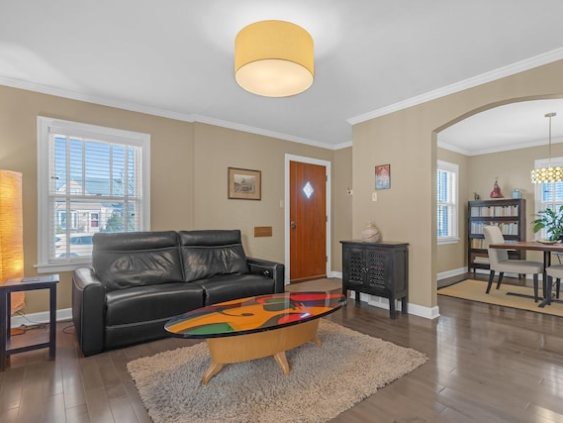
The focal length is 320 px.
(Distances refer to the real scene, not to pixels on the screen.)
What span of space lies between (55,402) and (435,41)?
361 centimetres

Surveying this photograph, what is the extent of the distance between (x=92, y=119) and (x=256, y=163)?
2181mm

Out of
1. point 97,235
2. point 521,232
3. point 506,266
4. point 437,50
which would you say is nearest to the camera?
point 437,50

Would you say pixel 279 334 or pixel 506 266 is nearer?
pixel 279 334

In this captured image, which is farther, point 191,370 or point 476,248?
point 476,248

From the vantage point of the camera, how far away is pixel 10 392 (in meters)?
2.08

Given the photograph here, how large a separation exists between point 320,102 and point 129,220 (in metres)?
2.71

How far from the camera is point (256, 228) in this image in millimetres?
4903

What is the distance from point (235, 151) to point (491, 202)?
15.5ft

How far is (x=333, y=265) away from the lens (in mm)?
5859

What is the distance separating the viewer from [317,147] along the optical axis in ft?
18.7

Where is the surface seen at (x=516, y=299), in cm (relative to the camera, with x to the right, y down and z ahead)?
(312, 117, 414)

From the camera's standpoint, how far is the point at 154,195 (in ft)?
13.3

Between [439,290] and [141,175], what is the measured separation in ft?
14.7

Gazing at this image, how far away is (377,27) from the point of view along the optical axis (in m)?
2.26

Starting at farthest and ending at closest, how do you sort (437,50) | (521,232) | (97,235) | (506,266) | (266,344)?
1. (521,232)
2. (506,266)
3. (97,235)
4. (437,50)
5. (266,344)

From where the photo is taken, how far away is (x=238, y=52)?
2.09 meters

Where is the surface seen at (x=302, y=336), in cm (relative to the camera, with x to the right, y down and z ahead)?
(16, 92, 234)

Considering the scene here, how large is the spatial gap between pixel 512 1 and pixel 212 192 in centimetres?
363

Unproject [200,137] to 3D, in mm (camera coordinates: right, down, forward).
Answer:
(-1105, -1014, 4367)

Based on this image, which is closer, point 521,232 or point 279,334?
point 279,334

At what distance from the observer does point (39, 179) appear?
3.35 metres

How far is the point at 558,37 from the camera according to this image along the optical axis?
236 cm
